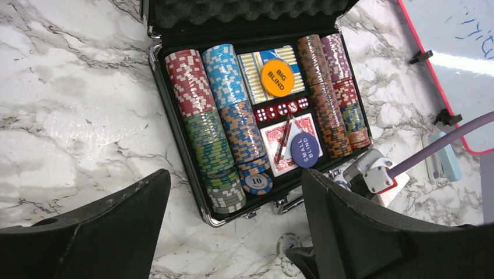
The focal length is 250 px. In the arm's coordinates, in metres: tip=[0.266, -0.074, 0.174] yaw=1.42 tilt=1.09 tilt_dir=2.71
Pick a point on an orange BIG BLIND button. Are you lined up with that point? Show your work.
Orange BIG BLIND button: at (277, 74)
Going straight down, the gripper lands at: (175, 176)
Error right in the picture: about 0.114 m
Error up in the picture: about 0.131 m
Picture right, in the arm's axes = (cos(yaw), sin(yaw)) = (cos(1.42), sin(1.42)) = (0.150, 0.989)
Picture up, in the arm's axes = (-sin(yaw), cos(yaw)) = (-0.989, 0.150)
Move = error right * picture right + error up * picture up = 0.114 * (0.150, 0.989) + 0.131 * (-0.989, 0.150) = (-0.112, 0.132) m
New position = tip + move = (0.266, -0.074) + (-0.112, 0.132) = (0.154, 0.058) m
Length of the move = sqrt((-0.112)^2 + 0.132^2) = 0.173 m
Lined up (within 0.02 m)? 0.173 >= 0.02, so no
